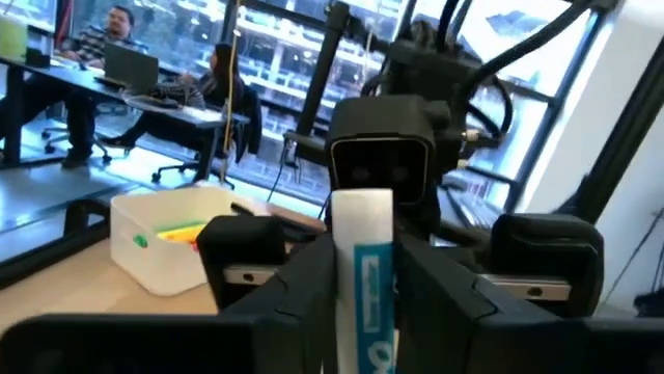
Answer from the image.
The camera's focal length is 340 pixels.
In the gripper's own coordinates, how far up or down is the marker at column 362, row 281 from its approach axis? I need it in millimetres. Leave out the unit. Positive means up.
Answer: -3
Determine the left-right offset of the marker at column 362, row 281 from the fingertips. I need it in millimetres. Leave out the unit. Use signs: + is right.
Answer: -2
